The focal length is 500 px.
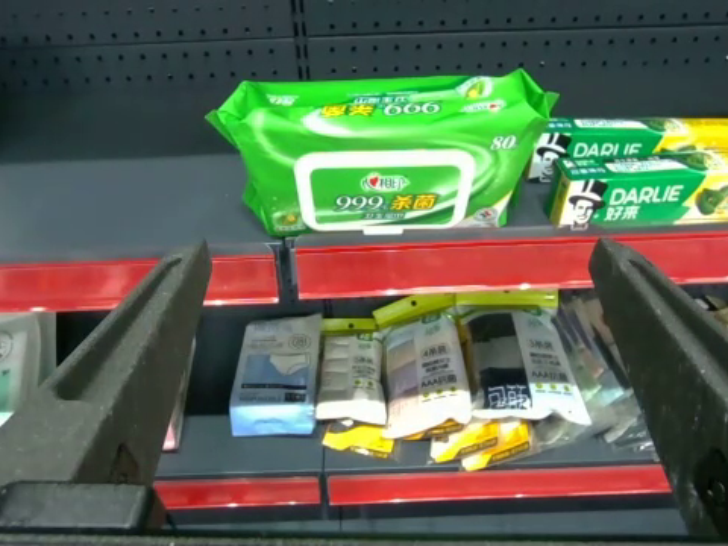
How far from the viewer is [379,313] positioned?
2.636 ft

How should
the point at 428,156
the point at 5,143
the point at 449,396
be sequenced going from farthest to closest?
the point at 449,396 → the point at 5,143 → the point at 428,156

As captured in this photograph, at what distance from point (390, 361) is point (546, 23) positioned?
485mm

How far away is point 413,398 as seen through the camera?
0.700 m

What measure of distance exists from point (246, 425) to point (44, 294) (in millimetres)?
389

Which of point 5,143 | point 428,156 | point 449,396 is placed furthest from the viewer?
point 449,396

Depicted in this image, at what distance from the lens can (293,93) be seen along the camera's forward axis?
0.329m

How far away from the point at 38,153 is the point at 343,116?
1.172 feet

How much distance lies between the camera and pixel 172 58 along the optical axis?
55.6cm

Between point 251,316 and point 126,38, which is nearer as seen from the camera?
point 126,38

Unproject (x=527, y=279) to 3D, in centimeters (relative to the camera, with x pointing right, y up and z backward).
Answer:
(12.5, -0.5, -38.5)

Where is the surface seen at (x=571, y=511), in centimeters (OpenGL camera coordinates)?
(31.4, -36.4, -76.3)

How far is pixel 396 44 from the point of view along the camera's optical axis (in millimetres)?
552

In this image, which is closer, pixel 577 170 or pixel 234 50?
pixel 577 170

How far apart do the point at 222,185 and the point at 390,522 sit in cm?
57.4

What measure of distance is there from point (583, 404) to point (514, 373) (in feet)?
0.318

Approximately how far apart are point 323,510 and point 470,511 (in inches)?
8.62

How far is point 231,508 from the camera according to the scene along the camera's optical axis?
716mm

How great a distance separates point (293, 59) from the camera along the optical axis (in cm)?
56.0

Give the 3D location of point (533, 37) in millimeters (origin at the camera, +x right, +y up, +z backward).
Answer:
(188, 262, -556)

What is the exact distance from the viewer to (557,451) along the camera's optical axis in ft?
2.345

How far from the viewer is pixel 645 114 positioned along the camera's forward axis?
0.534 meters

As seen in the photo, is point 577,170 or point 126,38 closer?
point 577,170
